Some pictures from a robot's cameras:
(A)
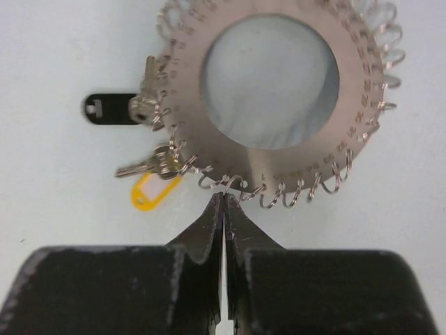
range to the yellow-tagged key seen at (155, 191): 20.3 cm
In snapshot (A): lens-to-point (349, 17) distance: 17.0 cm
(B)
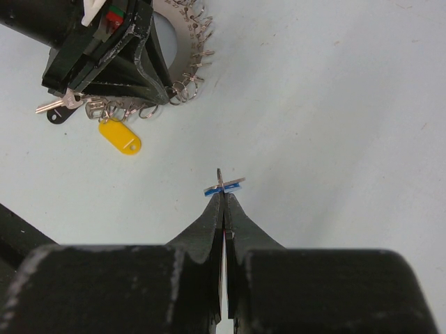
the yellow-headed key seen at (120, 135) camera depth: 27.5 cm
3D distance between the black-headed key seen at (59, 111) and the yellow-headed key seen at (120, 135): 7.4 cm
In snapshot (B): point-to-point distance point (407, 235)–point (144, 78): 27.1 cm
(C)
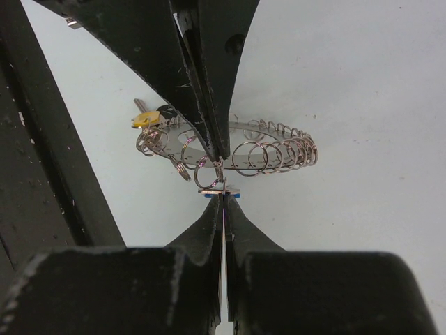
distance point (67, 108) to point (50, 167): 6.3 cm
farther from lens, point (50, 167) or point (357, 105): point (357, 105)
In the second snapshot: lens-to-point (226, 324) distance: 10.9 cm
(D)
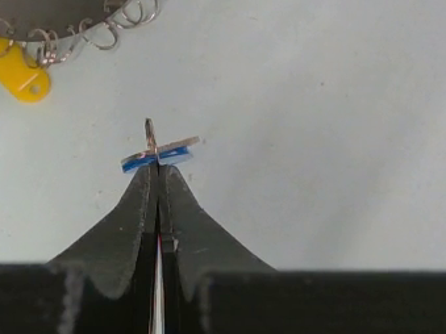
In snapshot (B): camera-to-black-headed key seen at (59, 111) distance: 28.4 cm
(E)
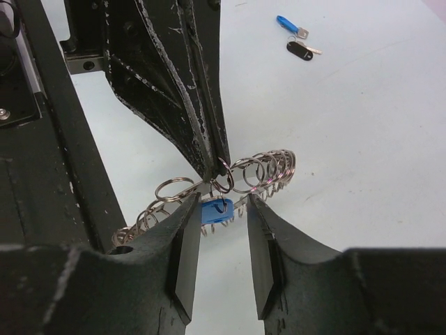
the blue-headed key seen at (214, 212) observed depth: 15.1 cm
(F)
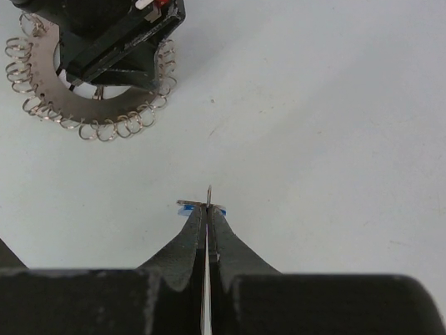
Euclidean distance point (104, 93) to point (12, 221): 15.2 cm
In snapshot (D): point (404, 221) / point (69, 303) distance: 27.1 cm
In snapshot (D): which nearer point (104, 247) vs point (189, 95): point (104, 247)
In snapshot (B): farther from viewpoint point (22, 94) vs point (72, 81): point (22, 94)
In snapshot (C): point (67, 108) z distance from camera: 27.9 cm
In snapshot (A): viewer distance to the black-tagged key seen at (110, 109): 19.2 cm
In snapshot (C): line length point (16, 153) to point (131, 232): 13.8 cm
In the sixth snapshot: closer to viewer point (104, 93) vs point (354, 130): point (104, 93)
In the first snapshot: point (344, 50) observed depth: 17.2 cm
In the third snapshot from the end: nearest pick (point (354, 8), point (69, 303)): point (69, 303)
